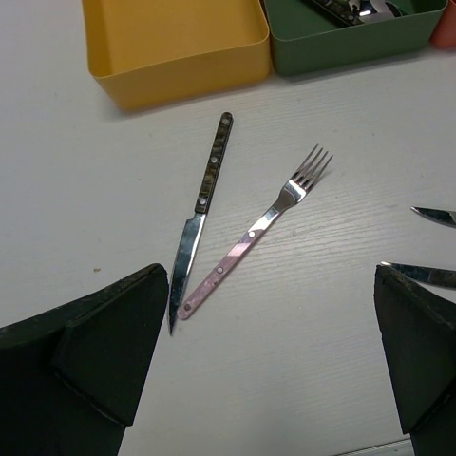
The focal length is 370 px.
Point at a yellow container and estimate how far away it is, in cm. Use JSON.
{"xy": [155, 51], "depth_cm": 43.2}
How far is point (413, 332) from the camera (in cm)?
10.3
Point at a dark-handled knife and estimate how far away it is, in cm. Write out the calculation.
Pixel: (191, 235)
Endpoints: (168, 315), (226, 112)
Span in pixels = √((226 − 168)² + (315 − 112)²) = 211 px
Actual span ≈ 21.8 cm
Distance from the camera = focal length × actual span / span in pixels = 370 × 21.8 / 211 = 38.2 cm
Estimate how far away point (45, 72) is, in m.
0.430
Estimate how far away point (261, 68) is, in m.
0.400
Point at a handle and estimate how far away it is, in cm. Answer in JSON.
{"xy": [215, 161], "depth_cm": 38.8}
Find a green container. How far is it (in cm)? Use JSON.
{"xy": [310, 43], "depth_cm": 37.4}
